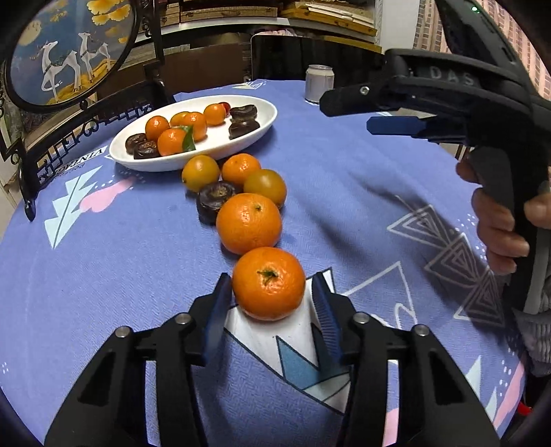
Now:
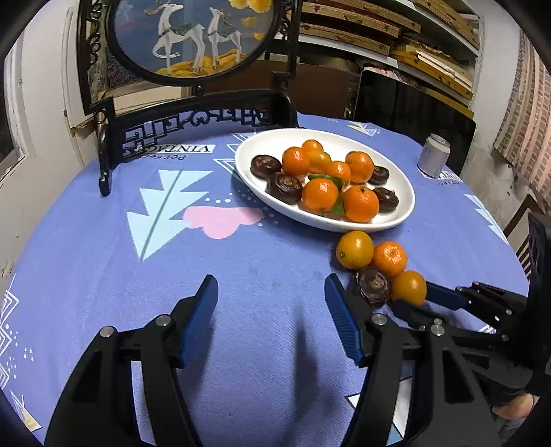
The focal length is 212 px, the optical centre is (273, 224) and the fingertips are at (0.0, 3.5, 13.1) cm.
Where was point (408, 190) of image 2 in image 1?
[271, 112]
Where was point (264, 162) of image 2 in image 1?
[133, 139]
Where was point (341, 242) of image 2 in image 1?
[183, 171]
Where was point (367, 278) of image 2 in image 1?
[209, 191]
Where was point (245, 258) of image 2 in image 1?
[117, 216]
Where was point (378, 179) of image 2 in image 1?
[245, 116]
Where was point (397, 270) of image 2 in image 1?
[244, 175]
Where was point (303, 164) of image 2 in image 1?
[161, 127]
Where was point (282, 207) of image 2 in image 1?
[141, 166]
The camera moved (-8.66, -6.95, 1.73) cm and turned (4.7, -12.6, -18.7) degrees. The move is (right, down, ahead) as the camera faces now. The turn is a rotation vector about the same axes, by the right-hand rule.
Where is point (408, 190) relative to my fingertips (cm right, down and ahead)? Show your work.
Match in image 1: (271, 112)
Lens distortion: too large to triangulate
Depth ~ 25.4 cm
Right of the camera ~ 19.3 cm
Down from the camera ~ -4.9 cm
Offset = (right, down, depth) - fingertips = (19.3, -4.9, 25.4) - (0.0, 3.5, 13.1) = (19.3, -8.4, 12.3) cm
Would the fingertips close on that exact spot? no
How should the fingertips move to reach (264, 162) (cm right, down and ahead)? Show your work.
Match in image 1: (133, 139)
Lens distortion: too large to triangulate
Depth ~ 26.6 cm
Right of the camera ~ -1.1 cm
Down from the camera ~ -8.0 cm
Offset = (right, down, depth) - fingertips = (-1.1, -8.0, 26.6) - (0.0, 3.5, 13.1) = (-1.1, -11.5, 13.5) cm
Would the fingertips close on that exact spot? no
